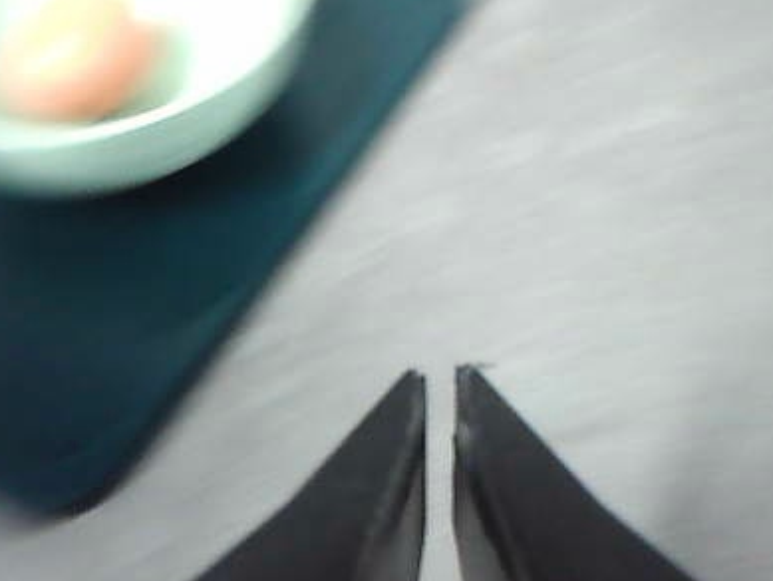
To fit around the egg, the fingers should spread 2.1 inches.
